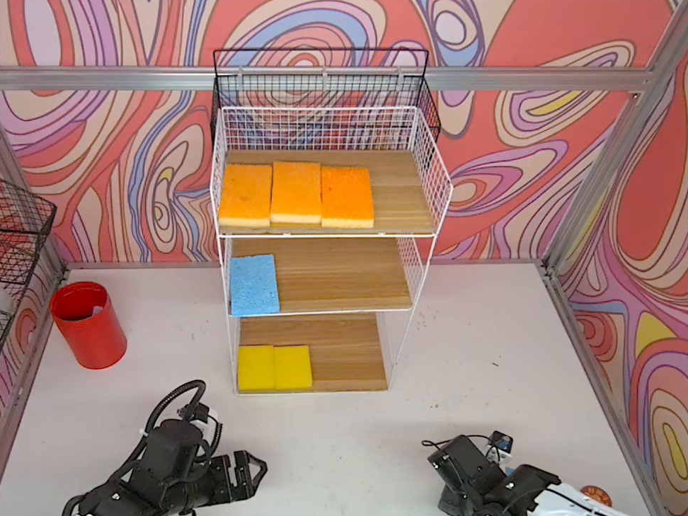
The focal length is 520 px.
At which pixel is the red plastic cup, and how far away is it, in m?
(97, 340), 1.032 m
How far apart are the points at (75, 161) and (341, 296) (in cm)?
63.3
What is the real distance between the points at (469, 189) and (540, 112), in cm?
19.8
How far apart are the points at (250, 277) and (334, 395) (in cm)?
31.4
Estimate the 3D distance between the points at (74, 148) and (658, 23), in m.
1.08
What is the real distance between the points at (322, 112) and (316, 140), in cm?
6.4
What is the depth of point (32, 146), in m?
1.03
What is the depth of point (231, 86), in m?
0.91
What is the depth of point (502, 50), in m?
0.92
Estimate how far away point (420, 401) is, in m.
1.00
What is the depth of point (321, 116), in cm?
101.6
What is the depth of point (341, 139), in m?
1.05
